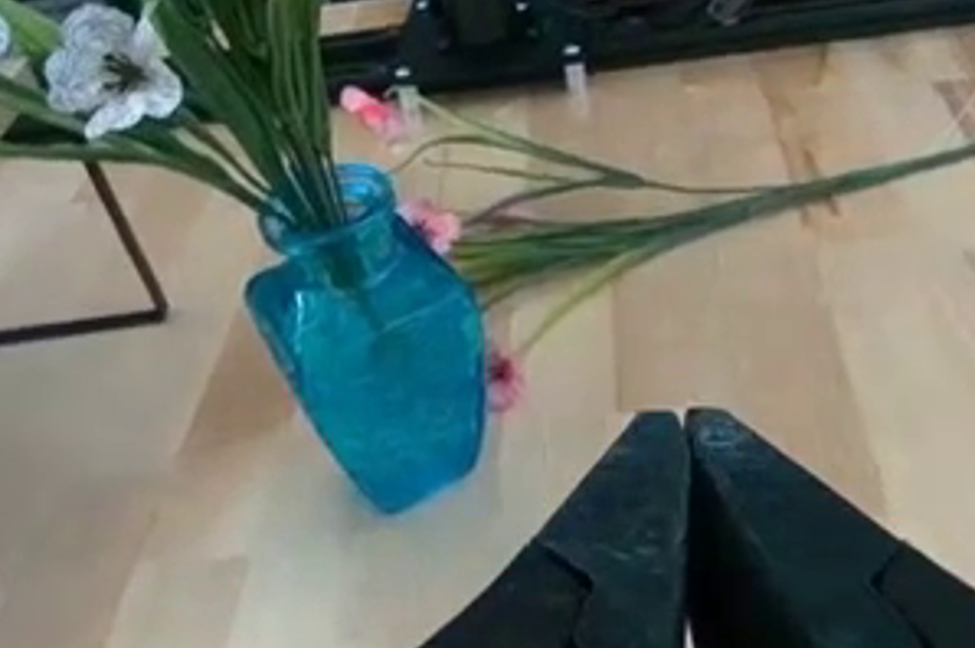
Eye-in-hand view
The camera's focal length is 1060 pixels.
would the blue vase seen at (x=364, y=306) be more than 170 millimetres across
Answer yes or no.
No.

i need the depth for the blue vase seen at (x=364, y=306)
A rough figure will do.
Around 14 inches.

